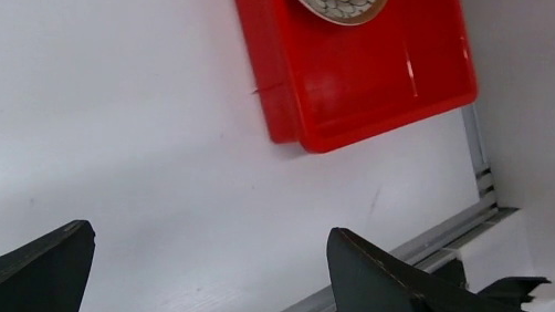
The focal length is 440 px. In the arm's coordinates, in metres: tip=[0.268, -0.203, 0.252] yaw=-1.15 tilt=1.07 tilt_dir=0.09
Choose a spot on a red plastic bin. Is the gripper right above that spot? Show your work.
Red plastic bin: pixel (337, 85)
Going straight down, the gripper lands at: (65, 227)
Offset right in the picture ~ 0.295 m
Offset up in the picture ~ 0.168 m
Picture right, in the arm's axes = (cos(yaw), sin(yaw)) = (cos(-1.15), sin(-1.15)) = (0.408, -0.913)
Picture up, in the arm's axes = (-sin(yaw), cos(yaw)) = (0.913, 0.408)
Move = offset right * picture right + offset up * picture up = 0.295 * (0.408, -0.913) + 0.168 * (0.913, 0.408) = (0.274, -0.201) m
New position = tip + move = (0.268, -0.203) + (0.274, -0.201) = (0.542, -0.404) m
Length of the move = sqrt(0.274**2 + (-0.201)**2) = 0.340 m
Lined up (within 0.02 m)? 0.340 >= 0.02, so no
